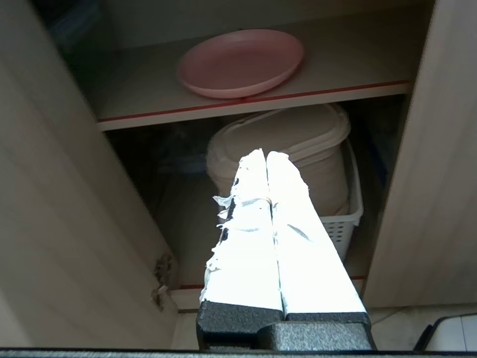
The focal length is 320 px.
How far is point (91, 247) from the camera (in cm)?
43.0
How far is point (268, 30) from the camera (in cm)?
55.1
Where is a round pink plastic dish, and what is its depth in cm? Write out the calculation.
Location: (239, 63)
Opposite edges: (178, 77), (302, 50)
Size in pixels = sqrt((302 - 178)^2 + (77 - 50)^2) = 127 px
True size: about 19.2 cm
Depth = focal length * true size / size in pixels = 320 * 19.2 / 127 = 48.4 cm
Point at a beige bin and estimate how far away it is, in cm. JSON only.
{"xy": [303, 132], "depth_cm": 52.7}
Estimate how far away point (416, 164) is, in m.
0.37
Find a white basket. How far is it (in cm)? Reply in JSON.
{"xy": [340, 224], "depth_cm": 56.5}
